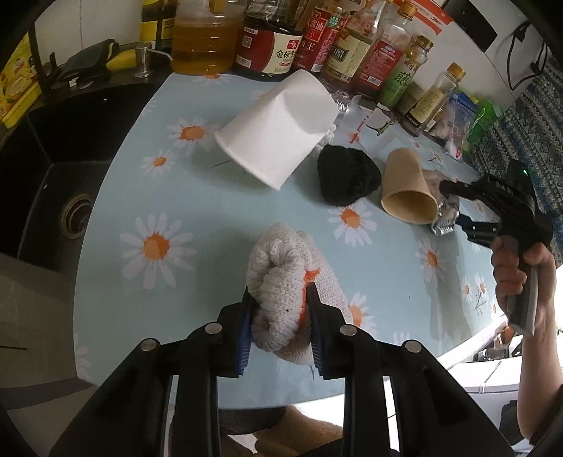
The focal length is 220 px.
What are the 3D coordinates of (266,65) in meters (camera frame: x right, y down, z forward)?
(-0.026, -0.263, 0.260)

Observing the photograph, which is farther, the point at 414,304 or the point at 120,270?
the point at 414,304

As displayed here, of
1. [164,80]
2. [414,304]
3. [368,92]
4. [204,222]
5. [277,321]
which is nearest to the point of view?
[277,321]

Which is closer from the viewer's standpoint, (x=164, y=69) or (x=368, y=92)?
(x=164, y=69)

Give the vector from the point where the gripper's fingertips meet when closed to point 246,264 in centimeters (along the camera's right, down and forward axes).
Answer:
(-2.8, -1.2, 3.5)

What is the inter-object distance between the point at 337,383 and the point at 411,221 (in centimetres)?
20.3

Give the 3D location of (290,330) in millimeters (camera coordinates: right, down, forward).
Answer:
(3, 40, 84)

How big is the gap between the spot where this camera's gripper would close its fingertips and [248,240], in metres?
0.061

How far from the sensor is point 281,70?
0.278 meters

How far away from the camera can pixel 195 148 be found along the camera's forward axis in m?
0.199

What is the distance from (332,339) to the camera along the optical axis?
0.073m

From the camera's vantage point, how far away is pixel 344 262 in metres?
0.191

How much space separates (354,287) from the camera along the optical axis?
0.603ft

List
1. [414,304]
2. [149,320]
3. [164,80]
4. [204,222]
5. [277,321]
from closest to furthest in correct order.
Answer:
1. [277,321]
2. [149,320]
3. [204,222]
4. [414,304]
5. [164,80]

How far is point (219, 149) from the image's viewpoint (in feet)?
0.674

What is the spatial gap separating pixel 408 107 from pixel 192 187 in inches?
17.70

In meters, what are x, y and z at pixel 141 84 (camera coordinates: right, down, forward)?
(-0.226, -0.241, 0.228)

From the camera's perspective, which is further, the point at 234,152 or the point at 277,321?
the point at 234,152

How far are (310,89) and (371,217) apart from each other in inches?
5.79

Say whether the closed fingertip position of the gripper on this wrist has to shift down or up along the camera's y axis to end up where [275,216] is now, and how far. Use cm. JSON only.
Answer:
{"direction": "up", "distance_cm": 5.1}

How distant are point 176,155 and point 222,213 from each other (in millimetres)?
83

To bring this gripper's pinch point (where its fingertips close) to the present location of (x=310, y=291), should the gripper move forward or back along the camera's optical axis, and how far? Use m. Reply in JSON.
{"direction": "back", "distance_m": 0.033}

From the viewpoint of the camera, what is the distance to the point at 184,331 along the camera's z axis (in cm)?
13.2

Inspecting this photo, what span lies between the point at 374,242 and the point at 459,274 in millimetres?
176

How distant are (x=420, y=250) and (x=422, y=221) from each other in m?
0.037

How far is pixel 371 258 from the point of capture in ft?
0.662

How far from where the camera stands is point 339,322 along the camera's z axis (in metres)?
0.083
